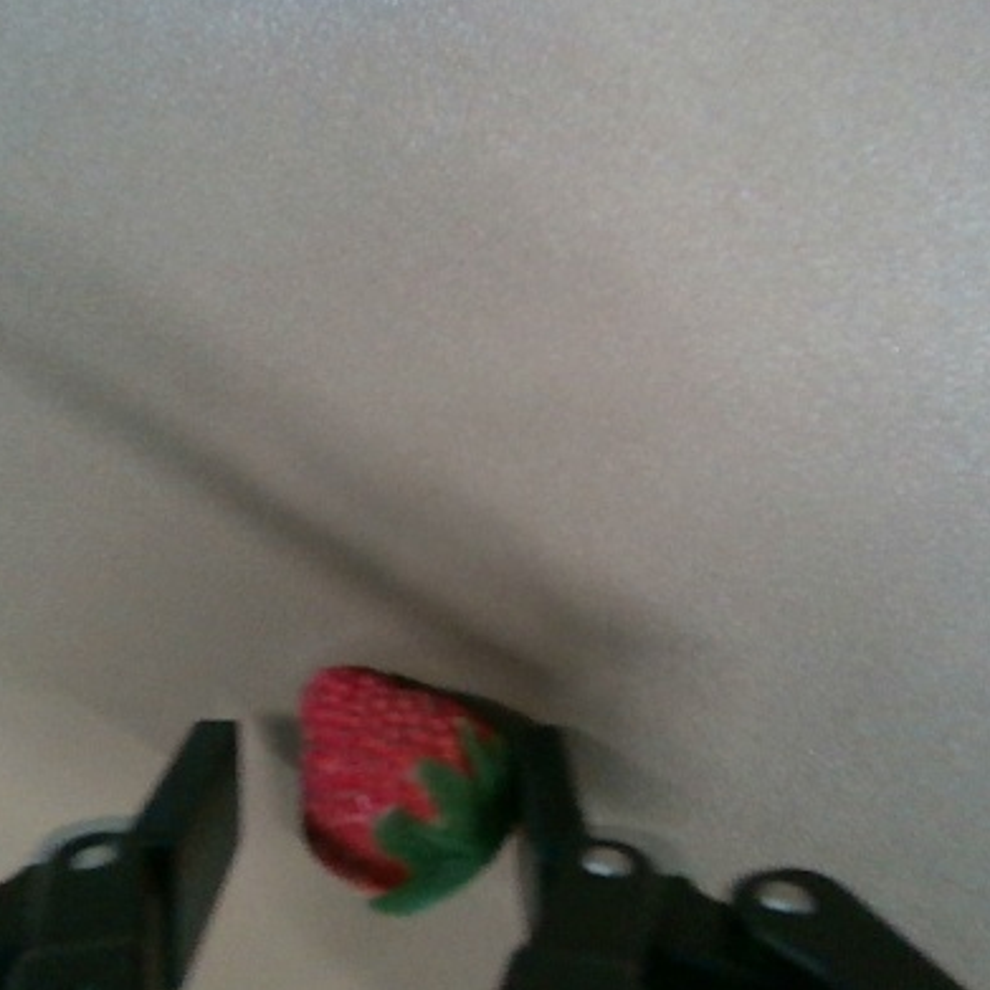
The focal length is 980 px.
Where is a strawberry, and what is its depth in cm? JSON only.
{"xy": [408, 773], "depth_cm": 13.9}
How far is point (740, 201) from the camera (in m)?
0.13
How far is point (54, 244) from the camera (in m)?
0.15
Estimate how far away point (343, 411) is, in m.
0.15
